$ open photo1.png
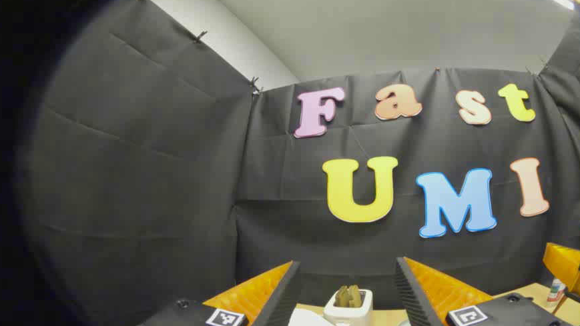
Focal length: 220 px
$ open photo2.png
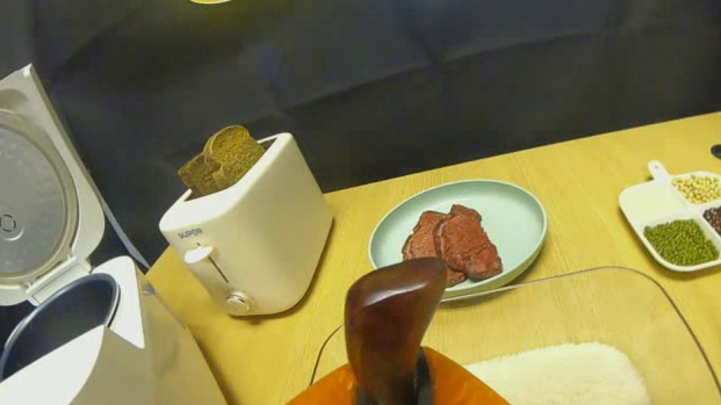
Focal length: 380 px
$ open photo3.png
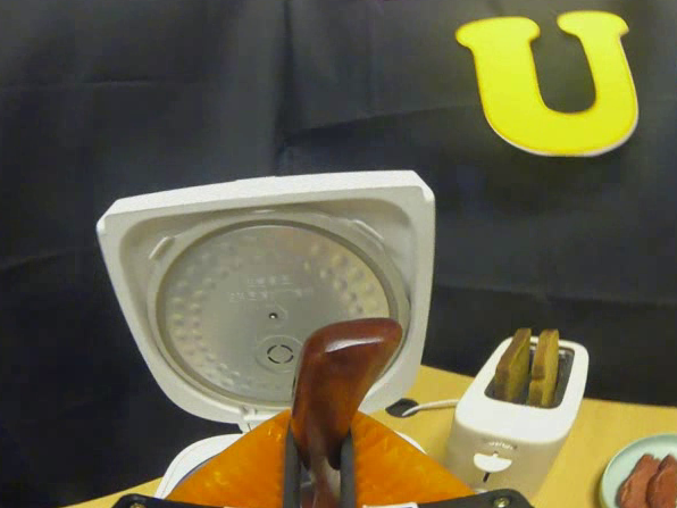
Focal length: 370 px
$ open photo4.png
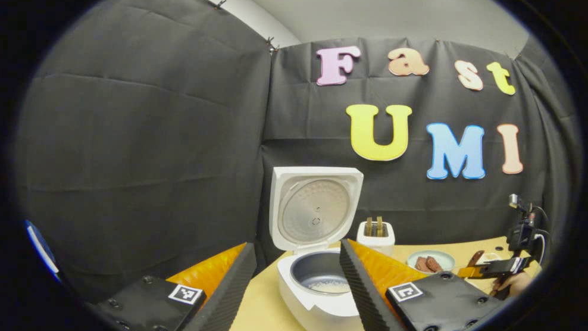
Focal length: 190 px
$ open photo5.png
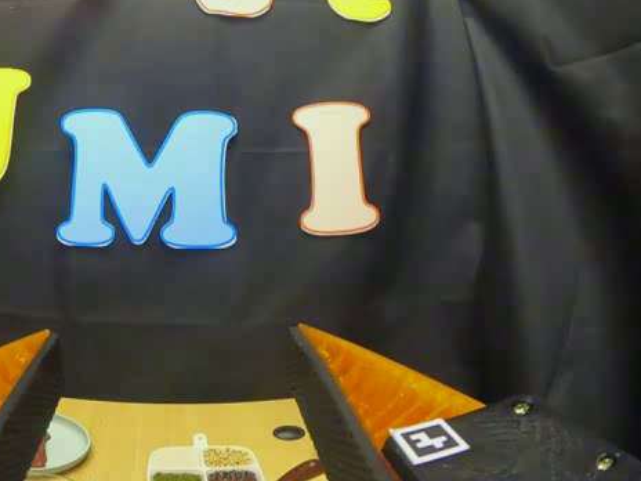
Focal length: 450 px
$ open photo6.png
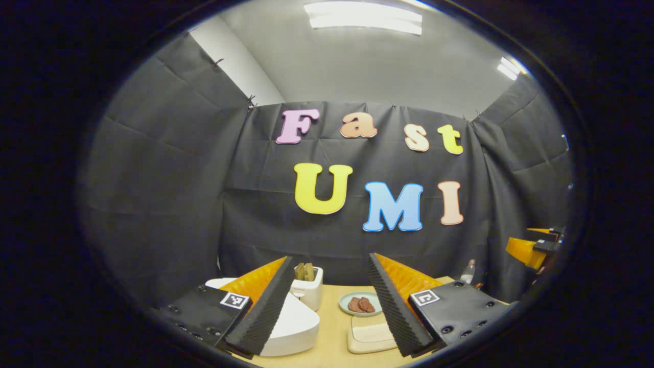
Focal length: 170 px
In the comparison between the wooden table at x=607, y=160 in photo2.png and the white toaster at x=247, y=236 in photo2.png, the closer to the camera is the white toaster.
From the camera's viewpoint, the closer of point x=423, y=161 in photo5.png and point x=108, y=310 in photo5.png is point x=108, y=310 in photo5.png.
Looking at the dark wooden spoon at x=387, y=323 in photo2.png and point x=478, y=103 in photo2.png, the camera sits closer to the dark wooden spoon at x=387, y=323 in photo2.png.
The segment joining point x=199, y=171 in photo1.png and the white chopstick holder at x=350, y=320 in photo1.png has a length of 946 millimeters.
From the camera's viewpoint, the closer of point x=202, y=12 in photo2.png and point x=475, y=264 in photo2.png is point x=475, y=264 in photo2.png.
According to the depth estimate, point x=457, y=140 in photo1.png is 701 millimeters from the camera.
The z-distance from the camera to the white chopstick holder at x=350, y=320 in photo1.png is 408 millimeters.
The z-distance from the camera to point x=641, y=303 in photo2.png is 245 millimeters.
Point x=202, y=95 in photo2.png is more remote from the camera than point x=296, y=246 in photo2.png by 205 millimeters.
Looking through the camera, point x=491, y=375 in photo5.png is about 807 millimeters away.
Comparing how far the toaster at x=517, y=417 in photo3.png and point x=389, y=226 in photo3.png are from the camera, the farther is the toaster at x=517, y=417 in photo3.png.
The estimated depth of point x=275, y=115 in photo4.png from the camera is 1153 millimeters.
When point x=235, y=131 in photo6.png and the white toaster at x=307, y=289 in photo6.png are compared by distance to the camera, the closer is the white toaster at x=307, y=289 in photo6.png.
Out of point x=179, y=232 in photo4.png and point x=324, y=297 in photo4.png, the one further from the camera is point x=179, y=232 in photo4.png.
